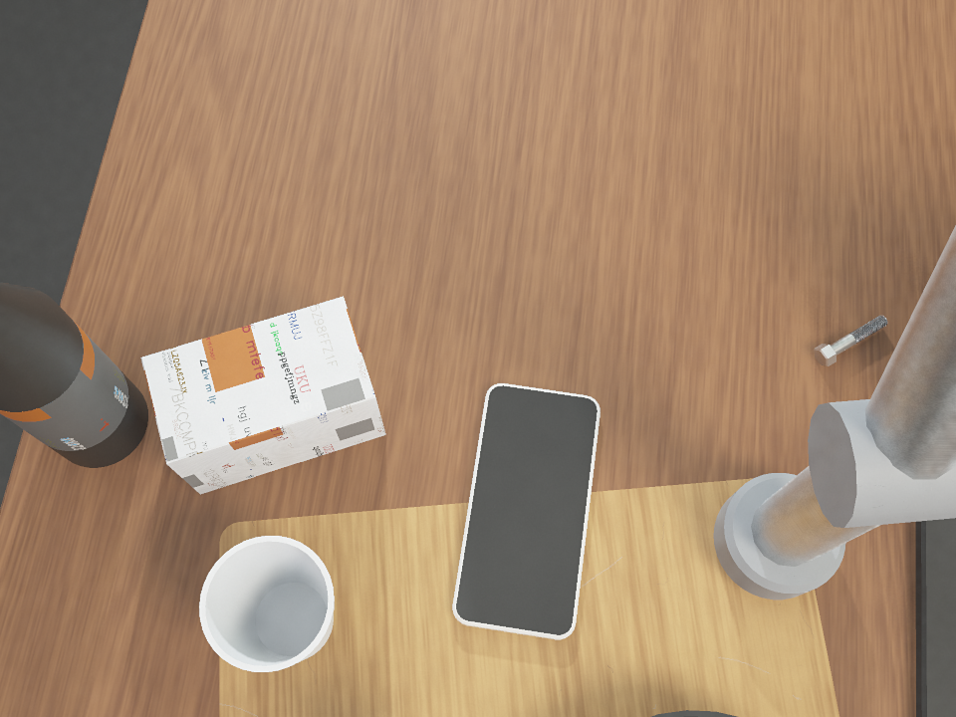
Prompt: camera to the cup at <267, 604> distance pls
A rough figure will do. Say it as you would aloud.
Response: Twenty-three inches.

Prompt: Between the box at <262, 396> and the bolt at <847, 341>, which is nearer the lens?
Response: The box.

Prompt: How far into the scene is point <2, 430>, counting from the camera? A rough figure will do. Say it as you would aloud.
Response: Fifty-seven inches.

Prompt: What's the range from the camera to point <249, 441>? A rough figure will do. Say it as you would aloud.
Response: Twenty-two inches.

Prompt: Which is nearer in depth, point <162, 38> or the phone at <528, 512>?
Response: The phone at <528, 512>.

